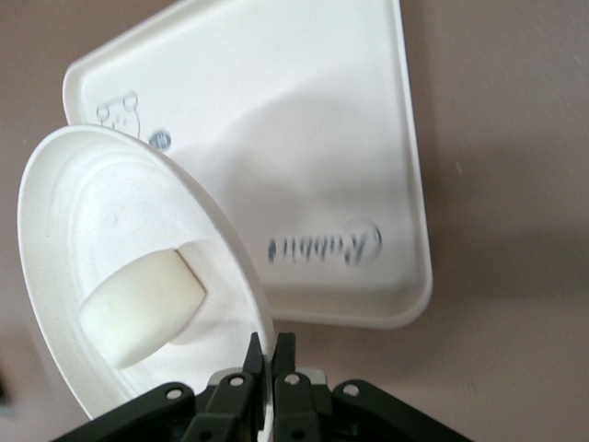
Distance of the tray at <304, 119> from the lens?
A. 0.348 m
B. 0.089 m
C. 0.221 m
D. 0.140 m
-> C.
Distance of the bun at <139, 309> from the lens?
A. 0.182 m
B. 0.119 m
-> A.
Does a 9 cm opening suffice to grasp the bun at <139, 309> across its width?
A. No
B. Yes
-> B.
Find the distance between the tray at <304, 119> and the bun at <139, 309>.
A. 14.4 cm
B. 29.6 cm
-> A.
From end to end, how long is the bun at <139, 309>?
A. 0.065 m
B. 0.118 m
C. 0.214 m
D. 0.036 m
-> A.
